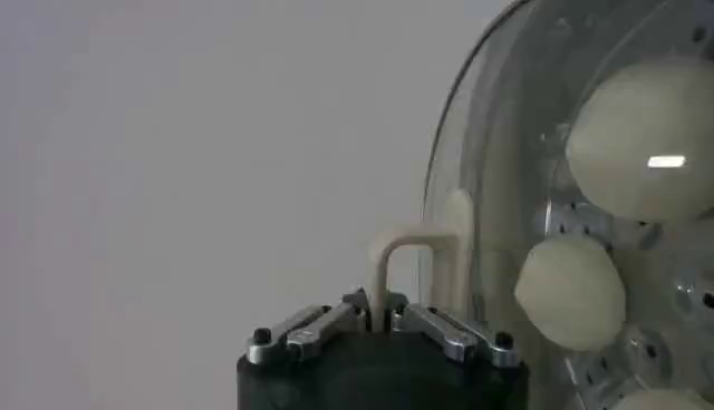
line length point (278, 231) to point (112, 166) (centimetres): 27.5
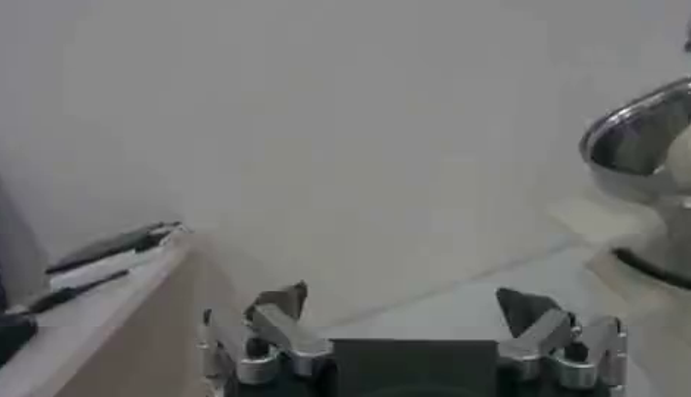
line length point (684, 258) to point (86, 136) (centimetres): 69.0
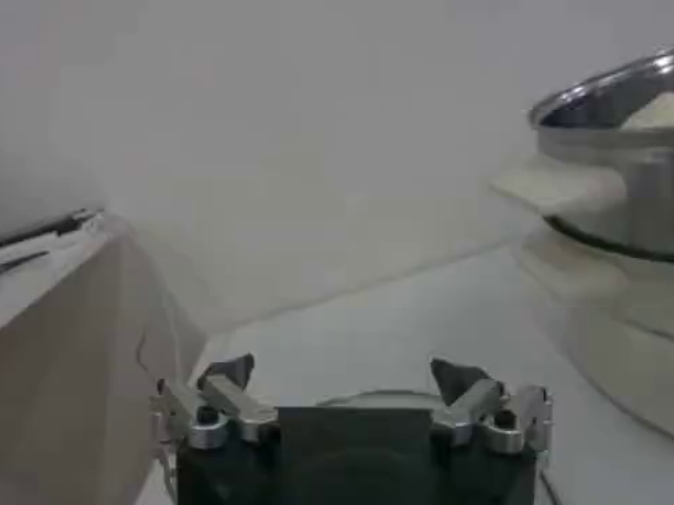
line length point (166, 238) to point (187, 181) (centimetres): 9.3
